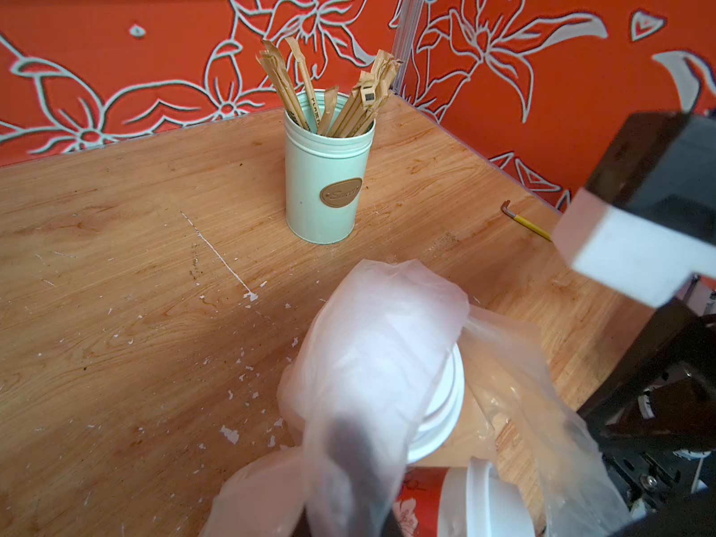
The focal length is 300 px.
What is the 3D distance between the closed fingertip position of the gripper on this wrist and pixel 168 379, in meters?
0.28

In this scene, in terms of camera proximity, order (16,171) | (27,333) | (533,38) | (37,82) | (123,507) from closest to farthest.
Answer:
(123,507), (27,333), (37,82), (16,171), (533,38)

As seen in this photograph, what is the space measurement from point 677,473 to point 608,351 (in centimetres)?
12.8

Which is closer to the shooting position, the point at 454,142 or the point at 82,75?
the point at 82,75

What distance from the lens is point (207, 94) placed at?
519 mm

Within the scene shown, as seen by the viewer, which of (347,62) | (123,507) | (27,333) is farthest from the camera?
(347,62)

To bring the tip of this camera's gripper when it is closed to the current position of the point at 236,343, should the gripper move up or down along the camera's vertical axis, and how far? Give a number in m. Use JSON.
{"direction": "down", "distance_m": 0.029}

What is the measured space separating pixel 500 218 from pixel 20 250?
68.3cm

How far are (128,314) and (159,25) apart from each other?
395 mm

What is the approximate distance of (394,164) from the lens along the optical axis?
22.85 inches

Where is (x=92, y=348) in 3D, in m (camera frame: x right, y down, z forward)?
(-0.270, 0.076, 0.296)

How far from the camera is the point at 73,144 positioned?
0.44 metres

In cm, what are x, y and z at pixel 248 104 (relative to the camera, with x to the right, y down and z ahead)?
(-21.8, -30.3, 57.8)

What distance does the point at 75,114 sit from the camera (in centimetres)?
41.9

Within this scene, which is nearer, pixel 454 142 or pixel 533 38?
pixel 533 38

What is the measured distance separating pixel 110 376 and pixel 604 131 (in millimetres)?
777

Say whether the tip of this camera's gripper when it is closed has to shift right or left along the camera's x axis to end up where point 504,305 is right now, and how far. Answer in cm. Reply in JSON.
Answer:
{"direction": "right", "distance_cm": 20.6}

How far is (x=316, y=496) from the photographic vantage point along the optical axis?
0.216 ft

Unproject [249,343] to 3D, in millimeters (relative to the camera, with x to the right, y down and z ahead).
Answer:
(-121, 77, 330)

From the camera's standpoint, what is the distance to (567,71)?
0.53 m

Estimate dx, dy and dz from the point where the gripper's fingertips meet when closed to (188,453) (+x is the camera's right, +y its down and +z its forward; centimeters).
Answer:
(-14.7, 10.6, 16.9)

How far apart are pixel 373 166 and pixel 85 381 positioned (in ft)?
1.62

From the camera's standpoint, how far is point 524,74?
22.86 inches

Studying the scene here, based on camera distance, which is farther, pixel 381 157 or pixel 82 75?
pixel 381 157

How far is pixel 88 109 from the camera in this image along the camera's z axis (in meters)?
0.42

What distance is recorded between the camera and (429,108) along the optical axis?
29.84 inches

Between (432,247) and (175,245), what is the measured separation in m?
0.36
